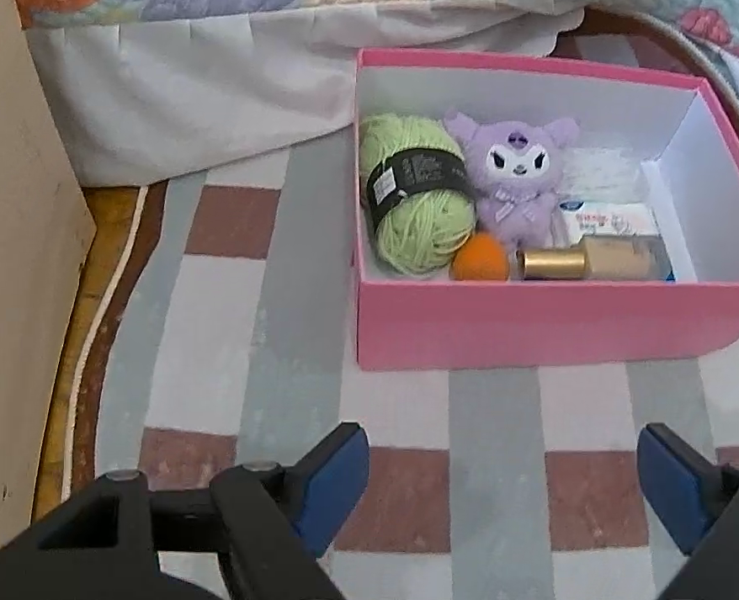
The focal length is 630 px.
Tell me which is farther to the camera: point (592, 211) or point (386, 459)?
point (592, 211)

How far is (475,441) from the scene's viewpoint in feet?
1.25

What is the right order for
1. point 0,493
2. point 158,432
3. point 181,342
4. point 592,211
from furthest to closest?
point 592,211 → point 181,342 → point 158,432 → point 0,493

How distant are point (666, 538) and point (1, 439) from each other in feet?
1.34

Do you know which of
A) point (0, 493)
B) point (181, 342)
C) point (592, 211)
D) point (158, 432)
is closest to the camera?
point (0, 493)

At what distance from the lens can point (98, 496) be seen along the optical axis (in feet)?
0.29

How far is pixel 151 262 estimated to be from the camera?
0.44 meters

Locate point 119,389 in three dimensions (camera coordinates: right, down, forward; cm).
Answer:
(-16.6, 5.7, 38.7)

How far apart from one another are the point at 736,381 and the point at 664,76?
24.0 cm

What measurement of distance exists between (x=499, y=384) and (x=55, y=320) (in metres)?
0.30

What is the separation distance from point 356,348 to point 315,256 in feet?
0.26

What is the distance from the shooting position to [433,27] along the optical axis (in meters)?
0.47

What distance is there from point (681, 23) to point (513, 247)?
224mm

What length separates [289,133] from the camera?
19.16 inches

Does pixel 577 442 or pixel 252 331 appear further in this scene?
pixel 252 331

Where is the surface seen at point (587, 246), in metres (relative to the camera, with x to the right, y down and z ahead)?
(0.146, -0.036, 0.406)

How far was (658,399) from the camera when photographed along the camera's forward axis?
1.304 ft

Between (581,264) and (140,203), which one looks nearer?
(581,264)

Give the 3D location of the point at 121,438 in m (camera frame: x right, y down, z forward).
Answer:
(-0.160, 0.086, 0.370)

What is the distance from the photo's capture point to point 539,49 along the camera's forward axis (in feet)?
1.59

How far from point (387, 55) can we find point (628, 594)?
388 millimetres

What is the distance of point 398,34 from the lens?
0.46 metres

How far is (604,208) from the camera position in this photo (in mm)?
453
